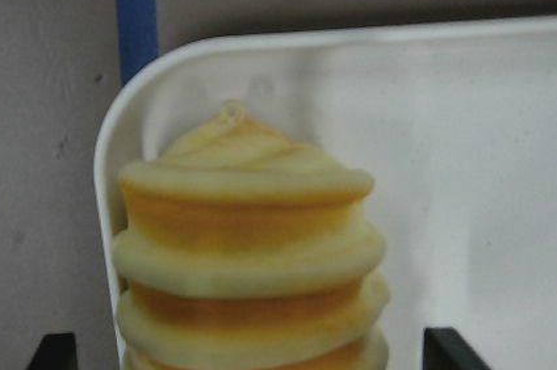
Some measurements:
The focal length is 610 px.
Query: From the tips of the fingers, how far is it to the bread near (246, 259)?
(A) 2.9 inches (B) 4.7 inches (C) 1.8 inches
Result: C
